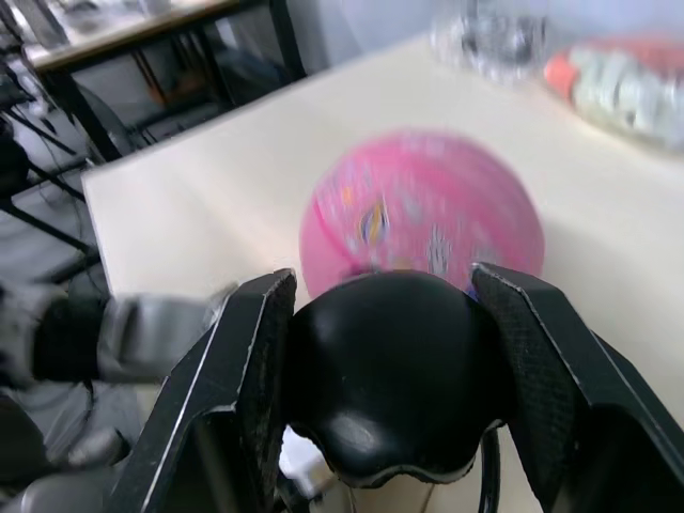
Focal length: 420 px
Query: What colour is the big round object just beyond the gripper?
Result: Pink
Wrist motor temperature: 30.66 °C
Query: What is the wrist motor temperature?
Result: 30.66 °C
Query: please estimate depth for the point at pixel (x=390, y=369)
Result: The distance between the lens and the point at pixel (x=390, y=369) is 7.1 centimeters.
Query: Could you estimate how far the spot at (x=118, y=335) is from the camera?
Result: The distance from the camera to the spot at (x=118, y=335) is 27.3 centimeters.
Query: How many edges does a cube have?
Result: A cube has 12 edges.
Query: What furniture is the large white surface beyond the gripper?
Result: Table
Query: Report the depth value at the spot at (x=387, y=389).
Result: The camera sees the spot at (x=387, y=389) at a depth of 7.0 centimeters.
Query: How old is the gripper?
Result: Can't tell from a photo
